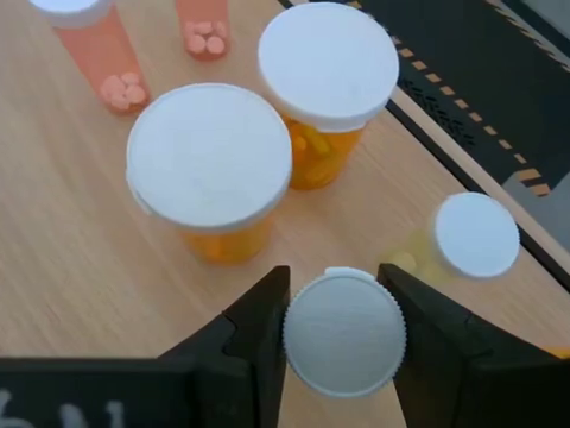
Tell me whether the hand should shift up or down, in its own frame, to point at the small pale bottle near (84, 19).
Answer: up
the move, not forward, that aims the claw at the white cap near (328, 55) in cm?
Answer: 0.1 to the left, then 6.0 up
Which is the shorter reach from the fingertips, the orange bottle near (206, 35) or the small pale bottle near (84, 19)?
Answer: small pale bottle
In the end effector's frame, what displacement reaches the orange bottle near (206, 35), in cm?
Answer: 5.5 to the left, then 7.2 up, then 11.0 forward
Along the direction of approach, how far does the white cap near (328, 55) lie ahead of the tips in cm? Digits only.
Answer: 3.4
